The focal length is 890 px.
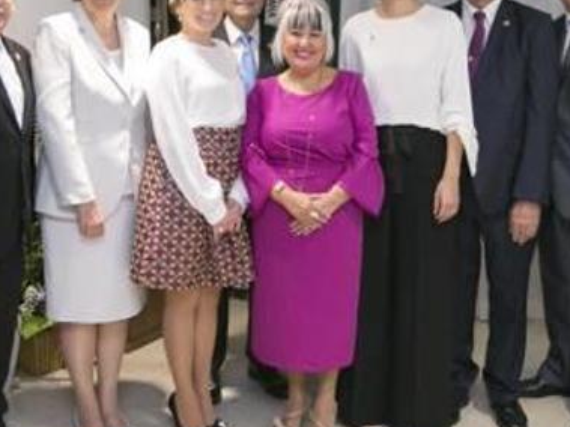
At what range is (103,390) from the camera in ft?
10.0

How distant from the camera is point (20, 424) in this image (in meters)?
3.22

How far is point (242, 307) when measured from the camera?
4.92 metres

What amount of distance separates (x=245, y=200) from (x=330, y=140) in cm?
33

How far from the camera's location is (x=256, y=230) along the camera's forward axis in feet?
9.62

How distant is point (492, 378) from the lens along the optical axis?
3396 millimetres

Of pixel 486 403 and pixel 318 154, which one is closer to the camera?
pixel 318 154

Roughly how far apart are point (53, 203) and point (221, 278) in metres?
0.59

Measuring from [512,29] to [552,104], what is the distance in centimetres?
30

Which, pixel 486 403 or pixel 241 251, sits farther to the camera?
pixel 486 403

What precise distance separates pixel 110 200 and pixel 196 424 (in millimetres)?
843

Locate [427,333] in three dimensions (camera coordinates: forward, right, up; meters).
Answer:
(3.05, 0.48, -0.40)

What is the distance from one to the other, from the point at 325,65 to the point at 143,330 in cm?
188

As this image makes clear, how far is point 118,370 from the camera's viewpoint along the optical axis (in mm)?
3065

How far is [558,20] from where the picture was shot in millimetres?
3306

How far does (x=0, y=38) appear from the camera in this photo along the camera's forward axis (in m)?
2.69

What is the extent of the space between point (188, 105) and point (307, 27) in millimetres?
440

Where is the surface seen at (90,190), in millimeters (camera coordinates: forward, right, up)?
(2711, -600, 72)

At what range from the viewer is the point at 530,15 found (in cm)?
322

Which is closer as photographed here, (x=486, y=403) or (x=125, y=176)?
(x=125, y=176)

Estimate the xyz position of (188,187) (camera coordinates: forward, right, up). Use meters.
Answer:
(2.72, -0.30, 0.08)
